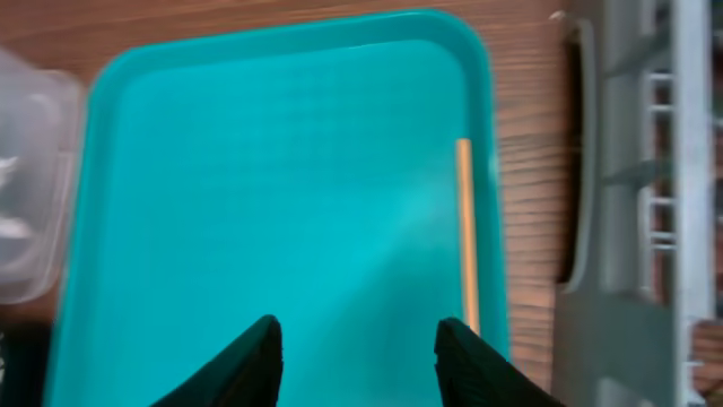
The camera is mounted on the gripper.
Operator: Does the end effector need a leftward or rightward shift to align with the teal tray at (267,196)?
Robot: Left for the teal tray at (267,196).
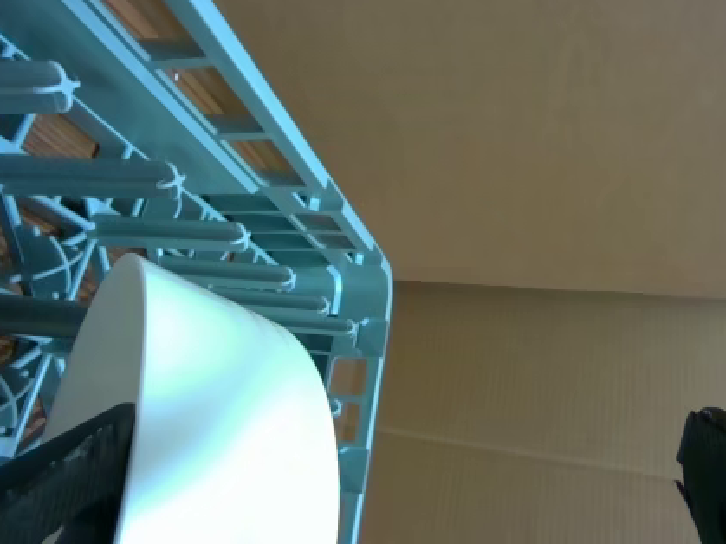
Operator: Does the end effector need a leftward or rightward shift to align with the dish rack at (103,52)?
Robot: Left for the dish rack at (103,52).
